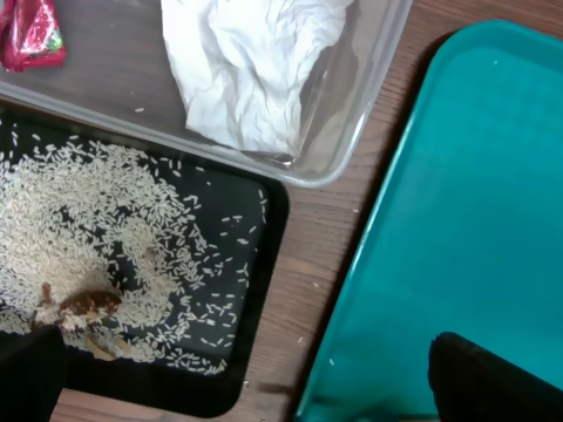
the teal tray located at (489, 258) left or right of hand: Right
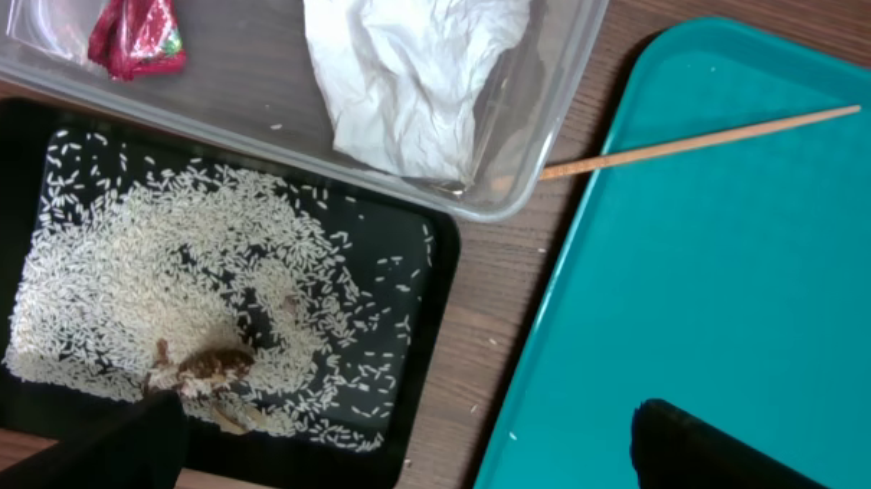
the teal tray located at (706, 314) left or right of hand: Right
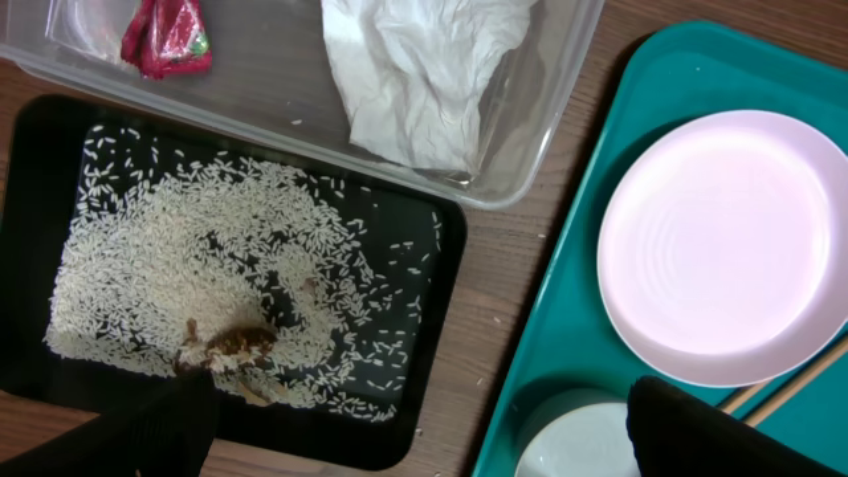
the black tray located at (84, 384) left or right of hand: Left
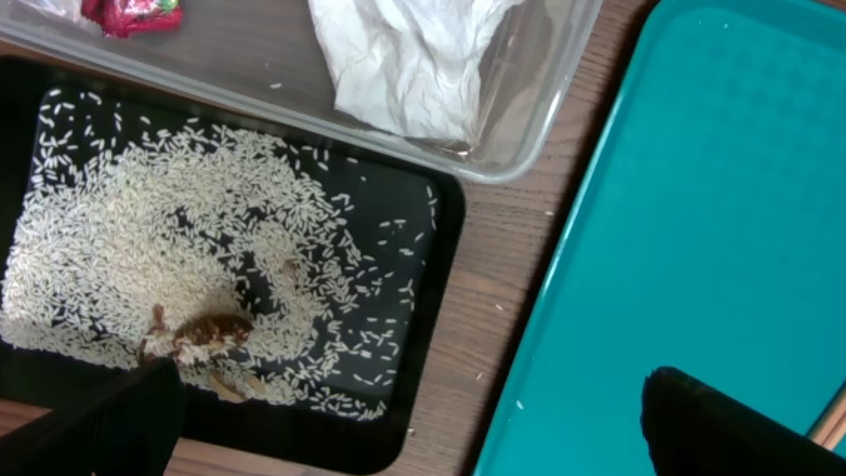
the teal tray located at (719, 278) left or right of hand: Right
